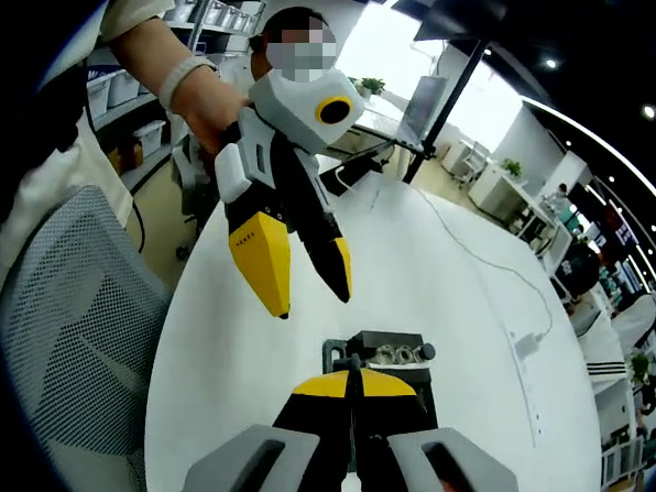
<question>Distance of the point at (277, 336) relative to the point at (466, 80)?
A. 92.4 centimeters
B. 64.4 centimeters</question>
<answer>A</answer>
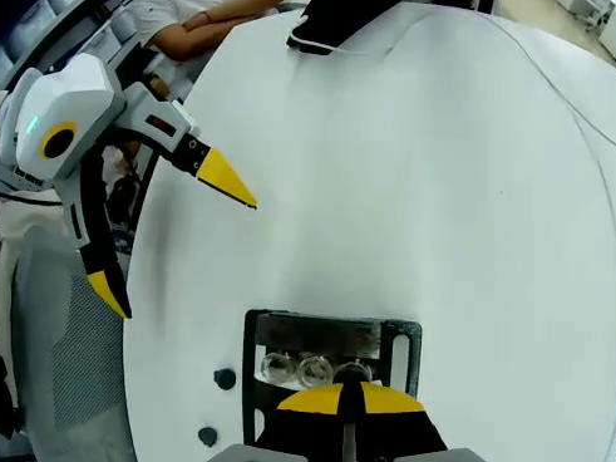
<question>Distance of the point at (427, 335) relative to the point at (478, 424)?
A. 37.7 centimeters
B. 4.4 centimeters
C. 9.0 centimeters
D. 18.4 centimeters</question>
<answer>C</answer>
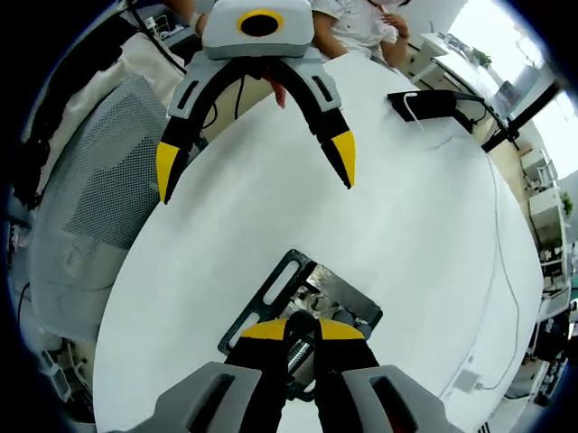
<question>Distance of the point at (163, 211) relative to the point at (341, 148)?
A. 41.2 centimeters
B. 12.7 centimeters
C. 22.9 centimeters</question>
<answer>C</answer>
